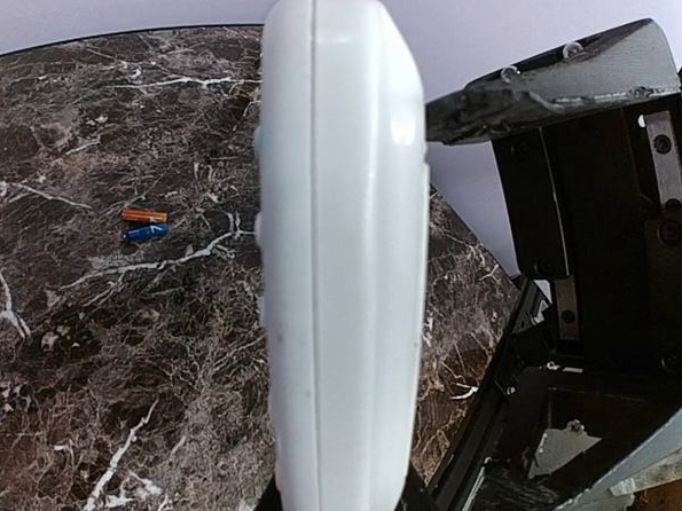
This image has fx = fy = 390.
which farther the orange-red battery located at (146, 215) or the remote located at (341, 268):
The orange-red battery.
camera range to pixel (438, 16):
611 millimeters.
line length the orange-red battery located at (146, 215) to pixel (196, 328):
116 millimeters.
distance from camera to pixel (240, 77):
544 millimeters.
pixel (369, 432) depth estimate:
46 millimeters.
pixel (641, 441) distance to camera:
73 millimeters.
the remote located at (341, 268) → pixel (641, 441) length:
96 millimeters.
pixel (296, 18)-pixel (196, 328) closer to camera:
Pixel (296, 18).
